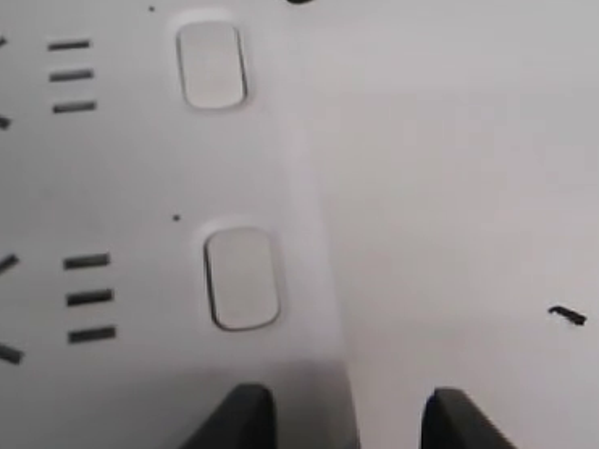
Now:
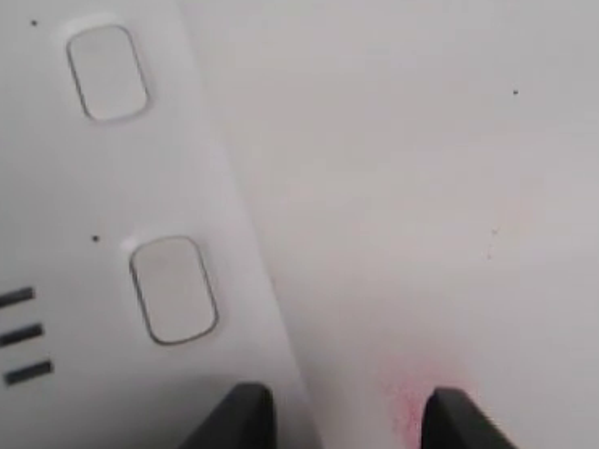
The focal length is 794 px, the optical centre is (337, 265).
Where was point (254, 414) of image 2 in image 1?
on the gripper
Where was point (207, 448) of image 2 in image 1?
on the gripper
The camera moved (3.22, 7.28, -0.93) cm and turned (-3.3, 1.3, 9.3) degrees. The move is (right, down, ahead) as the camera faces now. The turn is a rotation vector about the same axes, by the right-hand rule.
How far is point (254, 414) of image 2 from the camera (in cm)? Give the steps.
Match in image 1: it moves with the camera, so can't triangulate
Estimated depth ≈ 10.6 cm
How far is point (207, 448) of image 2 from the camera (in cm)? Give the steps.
Match in image 1: it moves with the camera, so can't triangulate
Estimated depth ≈ 9.6 cm
